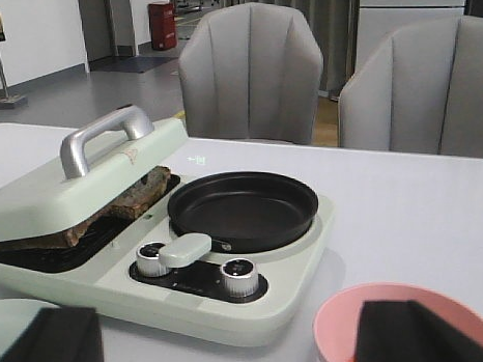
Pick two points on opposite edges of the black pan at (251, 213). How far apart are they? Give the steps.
Physical span ≈ 15.6 cm
Edges: (168, 212), (315, 212)
Span in the image = 315 - 168 = 147 px
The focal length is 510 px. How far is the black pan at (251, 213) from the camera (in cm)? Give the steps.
Depth = focal length * physical span / span in the image = 510 * 15.6 / 147 = 54.1 cm
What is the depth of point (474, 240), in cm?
61.2
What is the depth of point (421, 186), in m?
0.757
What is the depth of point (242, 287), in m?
0.426
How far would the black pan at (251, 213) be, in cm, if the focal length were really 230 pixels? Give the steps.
Depth = focal length * physical span / span in the image = 230 * 15.6 / 147 = 24.4 cm
